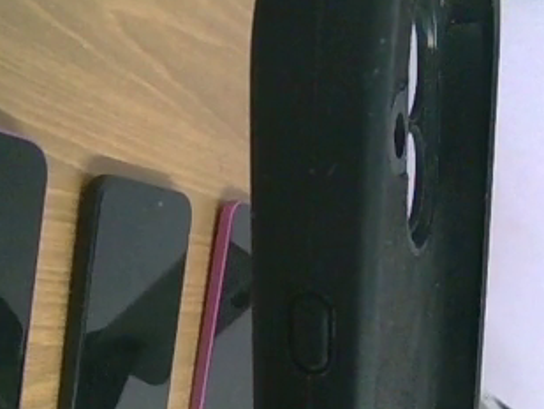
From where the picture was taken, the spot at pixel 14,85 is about 25 cm away.
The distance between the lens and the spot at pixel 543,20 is 73 cm.
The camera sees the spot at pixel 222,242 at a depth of 38 cm.
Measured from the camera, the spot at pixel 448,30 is 11 cm away.
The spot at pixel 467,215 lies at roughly 12 cm from the camera.
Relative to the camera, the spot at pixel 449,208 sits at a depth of 12 cm.
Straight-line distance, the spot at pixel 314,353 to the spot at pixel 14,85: 22 cm.
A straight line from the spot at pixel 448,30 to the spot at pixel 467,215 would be 3 cm long.
